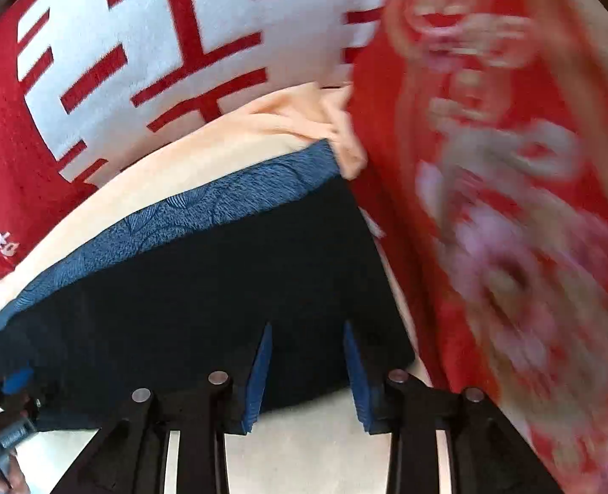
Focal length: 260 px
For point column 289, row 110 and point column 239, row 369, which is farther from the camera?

The farther one is point column 289, row 110.

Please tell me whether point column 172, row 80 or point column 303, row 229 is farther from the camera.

I think point column 172, row 80.

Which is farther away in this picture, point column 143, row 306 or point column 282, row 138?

Point column 282, row 138.

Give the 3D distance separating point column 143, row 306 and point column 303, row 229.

13.7 cm or so.

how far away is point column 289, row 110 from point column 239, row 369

Looks like 26.1 cm.

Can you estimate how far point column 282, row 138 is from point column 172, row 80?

Roughly 13.4 cm.

